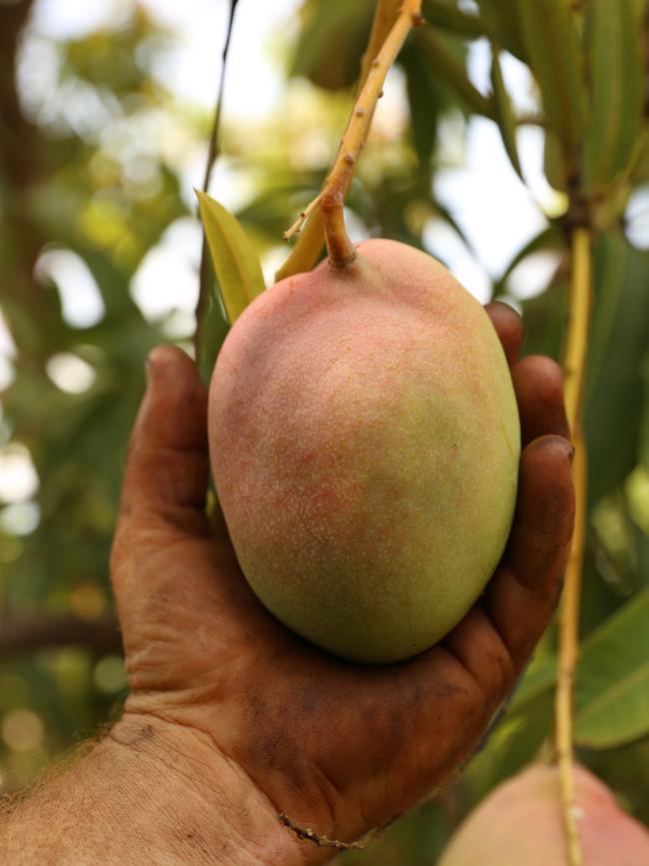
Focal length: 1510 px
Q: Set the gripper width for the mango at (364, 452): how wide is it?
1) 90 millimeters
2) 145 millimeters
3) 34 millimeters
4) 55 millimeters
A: 1
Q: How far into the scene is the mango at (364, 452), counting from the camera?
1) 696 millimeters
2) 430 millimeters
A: 2
